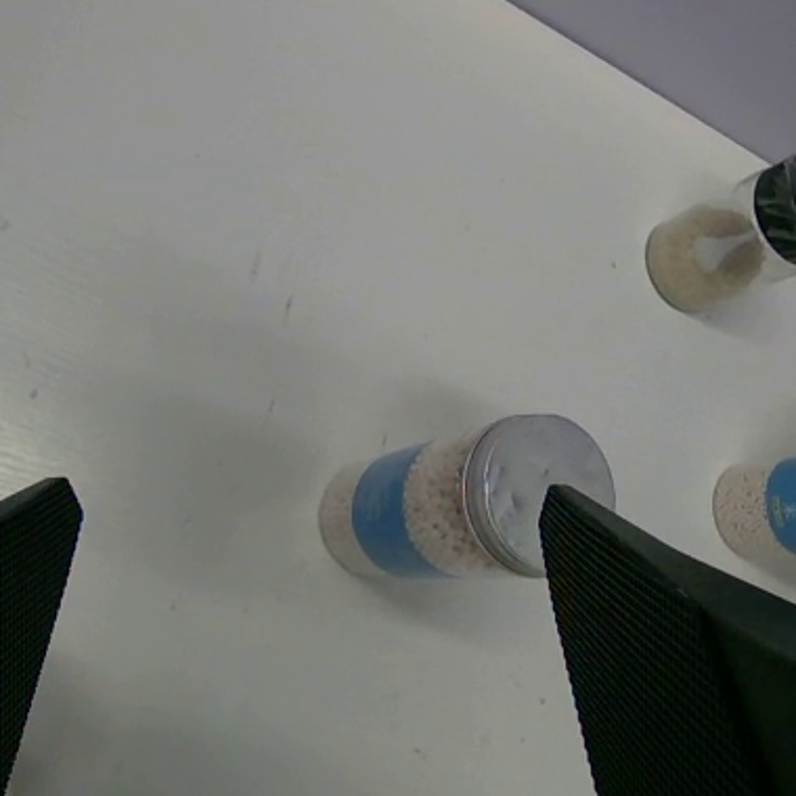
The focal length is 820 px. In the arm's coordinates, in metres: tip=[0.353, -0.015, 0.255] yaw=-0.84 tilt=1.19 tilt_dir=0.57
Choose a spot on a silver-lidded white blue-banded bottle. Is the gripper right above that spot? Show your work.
Silver-lidded white blue-banded bottle: pixel (445, 507)
Spot straight below the gripper: (118, 570)
Error right in the image ≈ 0.097 m
Error up in the image ≈ 0.020 m
Image right, in the arm's axes = (cos(yaw), sin(yaw)) = (cos(-0.84), sin(-0.84)) = (0.667, -0.745)
Image up, in the arm's axes = (-sin(yaw), cos(yaw)) = (0.745, 0.667)
Move = error right * image right + error up * image up = 0.097 * (0.667, -0.745) + 0.020 * (0.745, 0.667) = (0.080, -0.059) m
Goal = tip + move = (0.353, -0.015) + (0.080, -0.059) = (0.433, -0.074) m
Length of the move = sqrt(0.080^2 + (-0.059)^2) = 0.099 m
Lined up (within 0.02 m)? 0.099 >= 0.02, so no
